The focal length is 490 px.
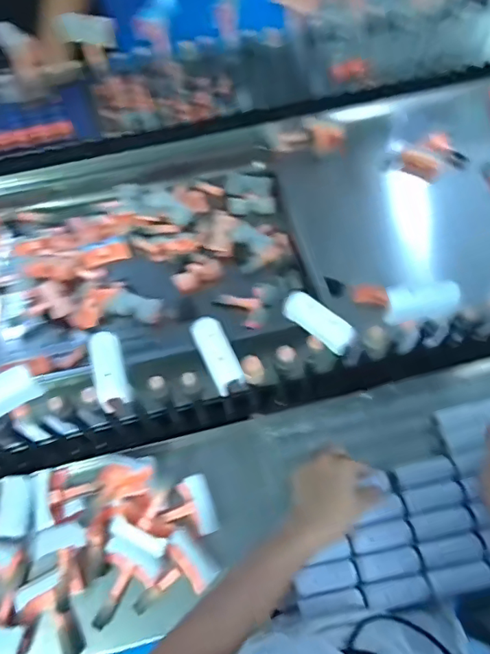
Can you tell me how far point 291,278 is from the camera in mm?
858

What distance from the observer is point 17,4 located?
1072mm

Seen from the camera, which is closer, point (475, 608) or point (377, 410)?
point (377, 410)

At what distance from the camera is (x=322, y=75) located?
0.96m

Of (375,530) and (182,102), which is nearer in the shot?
(375,530)

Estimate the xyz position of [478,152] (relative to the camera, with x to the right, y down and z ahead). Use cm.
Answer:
(58.2, -43.5, 121.4)

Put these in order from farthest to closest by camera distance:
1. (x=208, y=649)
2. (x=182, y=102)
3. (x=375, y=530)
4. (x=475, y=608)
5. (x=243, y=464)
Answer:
1. (x=475, y=608)
2. (x=182, y=102)
3. (x=243, y=464)
4. (x=375, y=530)
5. (x=208, y=649)

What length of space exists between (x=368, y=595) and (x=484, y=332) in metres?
0.39

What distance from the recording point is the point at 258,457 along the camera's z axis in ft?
2.29

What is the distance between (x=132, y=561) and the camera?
627mm

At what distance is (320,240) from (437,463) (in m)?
0.53

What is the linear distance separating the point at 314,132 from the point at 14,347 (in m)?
0.69

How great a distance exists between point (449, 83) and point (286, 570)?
1069mm

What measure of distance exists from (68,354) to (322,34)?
0.73m

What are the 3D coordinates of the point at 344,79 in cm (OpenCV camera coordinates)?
(20.0, -49.5, 97.5)

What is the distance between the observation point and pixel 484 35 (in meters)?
0.99

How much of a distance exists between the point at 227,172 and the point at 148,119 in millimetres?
207

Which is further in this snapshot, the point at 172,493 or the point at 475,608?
the point at 475,608

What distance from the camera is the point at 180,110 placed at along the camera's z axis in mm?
998

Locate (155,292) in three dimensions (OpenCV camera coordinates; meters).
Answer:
(-0.149, -0.056, 0.810)

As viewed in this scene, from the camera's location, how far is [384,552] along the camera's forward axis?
0.62 m

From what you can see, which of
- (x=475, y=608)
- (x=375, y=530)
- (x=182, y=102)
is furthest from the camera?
(x=475, y=608)

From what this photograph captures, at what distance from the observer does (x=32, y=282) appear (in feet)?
2.71
